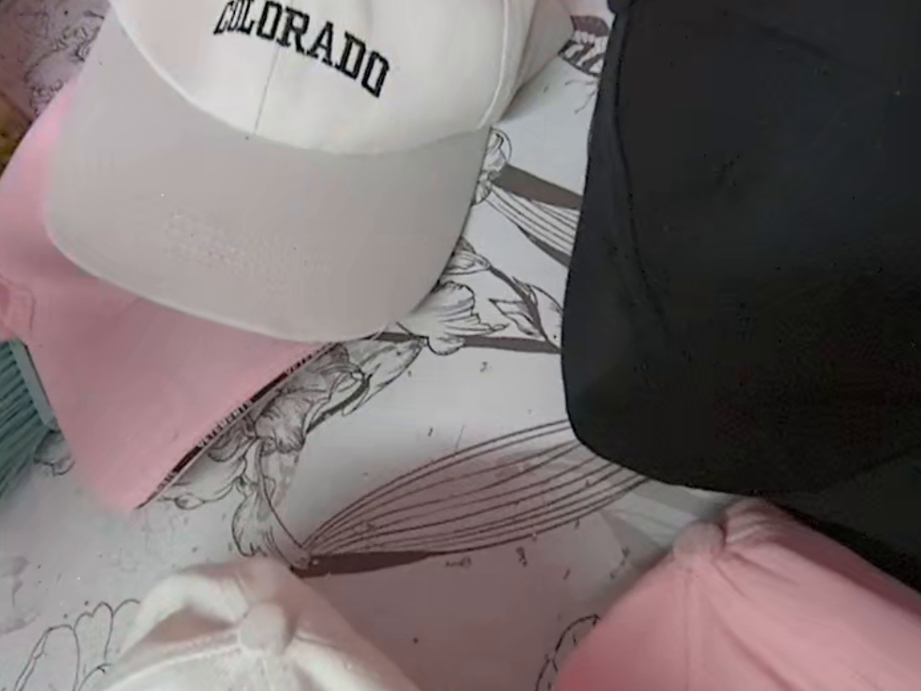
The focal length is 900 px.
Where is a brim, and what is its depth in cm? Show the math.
Pixel: (278, 241)
Edges: (59, 139), (447, 255)
Size in pixels = √((447 − 59)² + (255 − 139)²) = 405 px
True size ≈ 17.1 cm
Depth = focal length × true size ÷ size in pixels = 900 × 17.1 ÷ 405 = 38.0 cm
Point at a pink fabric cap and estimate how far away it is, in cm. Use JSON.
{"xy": [145, 374], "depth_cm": 36.6}
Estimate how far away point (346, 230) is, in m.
0.358
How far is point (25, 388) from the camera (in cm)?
44.3
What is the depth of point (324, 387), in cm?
37.6
